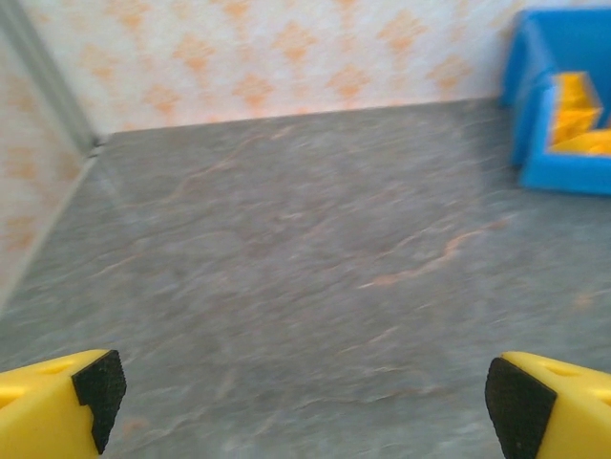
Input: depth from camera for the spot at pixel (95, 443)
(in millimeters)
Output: Approx. 83 mm
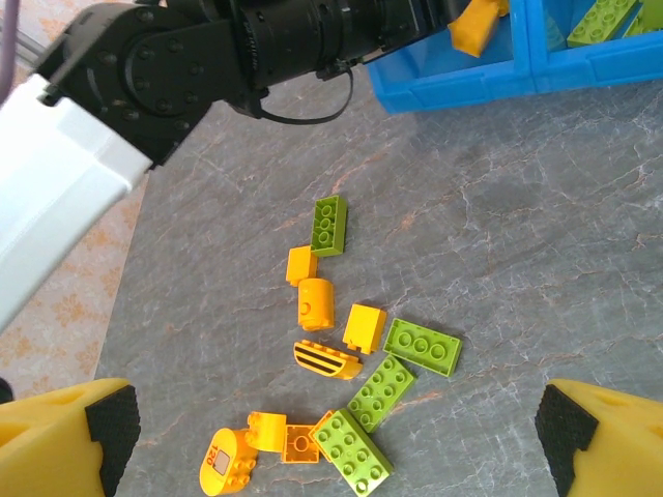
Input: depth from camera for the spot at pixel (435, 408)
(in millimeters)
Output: Approx. 334 mm
